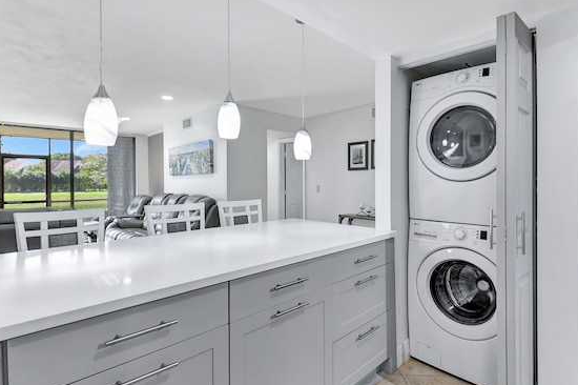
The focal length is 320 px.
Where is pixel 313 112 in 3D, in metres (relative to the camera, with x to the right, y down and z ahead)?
(0.41, -1.33, 5.38)

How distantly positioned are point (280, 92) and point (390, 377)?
132 inches

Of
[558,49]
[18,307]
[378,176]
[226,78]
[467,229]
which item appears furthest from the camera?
[226,78]

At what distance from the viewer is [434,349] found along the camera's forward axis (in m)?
2.15

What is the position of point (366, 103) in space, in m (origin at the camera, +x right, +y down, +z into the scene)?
(1.15, -1.32, 4.84)

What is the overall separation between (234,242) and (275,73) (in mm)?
2245

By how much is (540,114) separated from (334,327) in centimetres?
154

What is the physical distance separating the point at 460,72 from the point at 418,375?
198cm

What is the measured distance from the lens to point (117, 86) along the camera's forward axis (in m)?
4.00

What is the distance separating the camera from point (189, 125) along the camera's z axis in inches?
224

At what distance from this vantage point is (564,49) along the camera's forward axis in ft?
5.22

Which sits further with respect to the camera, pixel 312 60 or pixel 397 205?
pixel 312 60

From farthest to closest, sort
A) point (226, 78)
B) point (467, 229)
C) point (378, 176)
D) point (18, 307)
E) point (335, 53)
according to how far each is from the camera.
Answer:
point (226, 78) > point (335, 53) > point (378, 176) > point (467, 229) > point (18, 307)

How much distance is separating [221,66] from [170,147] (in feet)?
11.1

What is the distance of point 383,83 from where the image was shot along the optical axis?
231cm

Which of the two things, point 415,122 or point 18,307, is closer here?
point 18,307

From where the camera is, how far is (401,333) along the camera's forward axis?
2.26 metres

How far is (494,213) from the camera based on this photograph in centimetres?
185

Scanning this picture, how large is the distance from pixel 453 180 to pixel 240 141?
3.54 meters

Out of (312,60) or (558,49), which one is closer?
(558,49)

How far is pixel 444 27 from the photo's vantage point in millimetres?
1894

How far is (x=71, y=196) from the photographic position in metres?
7.05

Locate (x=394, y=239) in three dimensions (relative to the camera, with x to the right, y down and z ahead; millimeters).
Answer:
(729, 324, 2213)
